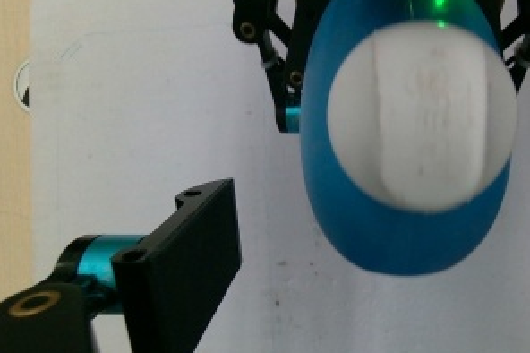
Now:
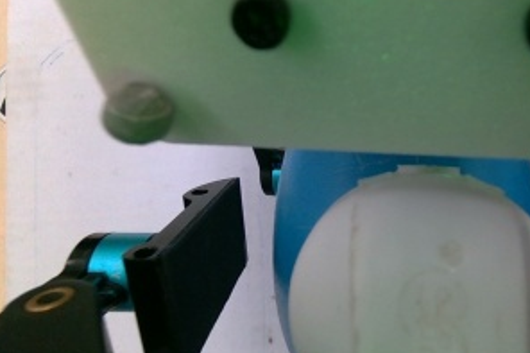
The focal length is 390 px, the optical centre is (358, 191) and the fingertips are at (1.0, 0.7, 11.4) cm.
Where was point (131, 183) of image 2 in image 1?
[146, 163]
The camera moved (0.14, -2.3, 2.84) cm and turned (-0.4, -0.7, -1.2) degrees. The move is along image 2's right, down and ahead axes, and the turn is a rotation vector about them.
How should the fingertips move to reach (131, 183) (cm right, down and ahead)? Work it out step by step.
Match in image 1: (146, 163)
Lens distortion: small
With the camera's turn undone = (146, 163) rotated by (0.4, 0.7, 1.2) degrees = (153, 156)
Parallax in y = 156 - 183 = -27 px
Pixels from centre = 156 - 191 = -35 px
Depth = (focal length * move down - pixels from centre * move ahead) / parallax = (390 * (-2.3) - (-35) * 2.84) / (-27) = (-897 - (-99.4)) / (-27) = -797.6 / (-27) = 29.5 cm
Right of the camera ≈ -17.3 cm
Down from the camera ≈ -0.6 cm
Offset = (right, down, depth) - fingertips = (-17.3, -0.6, 29.5) - (1.0, 0.7, 11.4) = (-18.3, -1.3, 18.1) cm
Between the fingers? no
